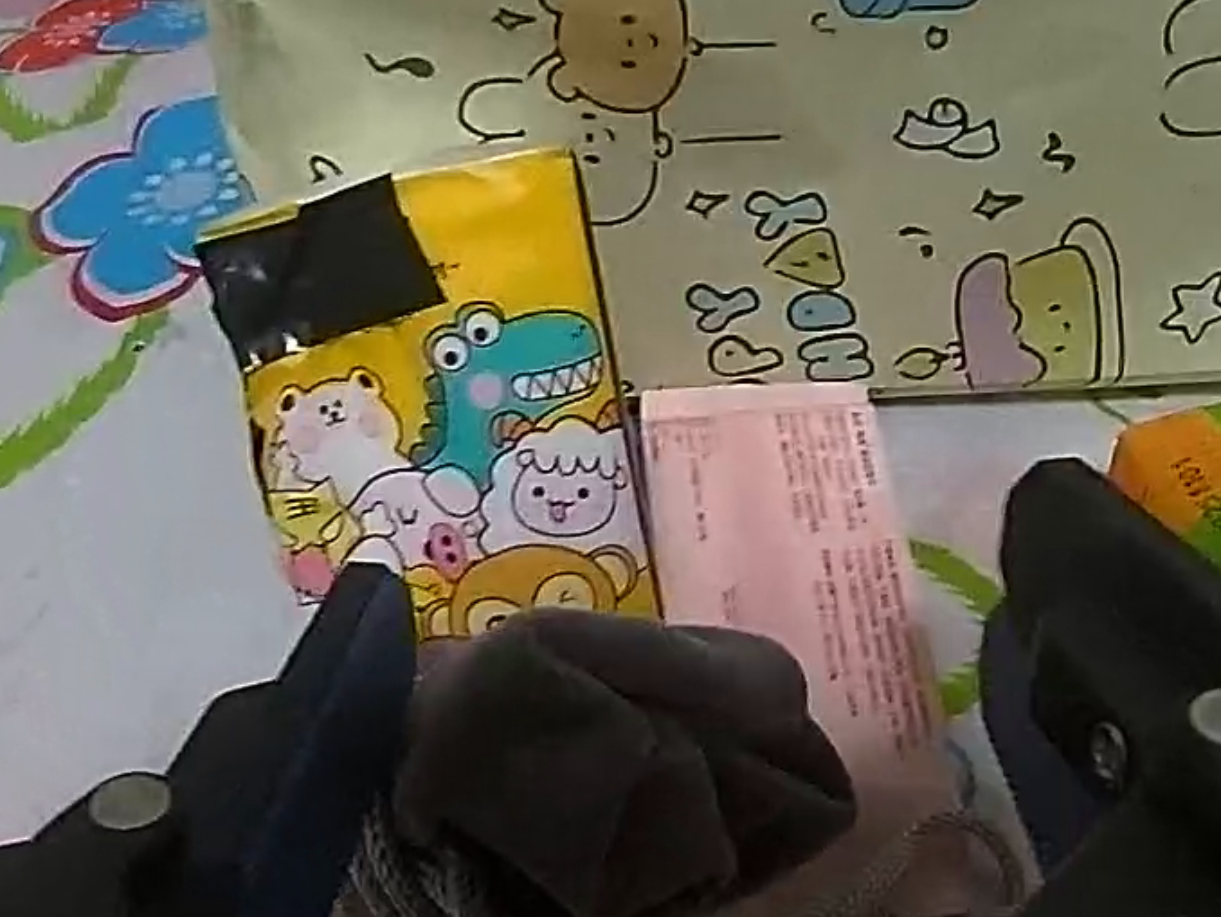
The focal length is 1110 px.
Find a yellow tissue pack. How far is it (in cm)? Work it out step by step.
Pixel: (447, 381)
Endpoints: (251, 451), (618, 375)
Size in the image = sqrt((618 - 251)^2 + (451 - 375)^2) = 375 px
Real size ≈ 5.0 cm
Distance = focal length * real size / size in the image = 1110 * 5.0 / 375 = 14.8 cm
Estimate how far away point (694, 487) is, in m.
0.174
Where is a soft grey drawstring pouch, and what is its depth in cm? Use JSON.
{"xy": [609, 759], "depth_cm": 9.5}
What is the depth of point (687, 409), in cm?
18.8
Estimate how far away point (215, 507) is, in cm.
18.5
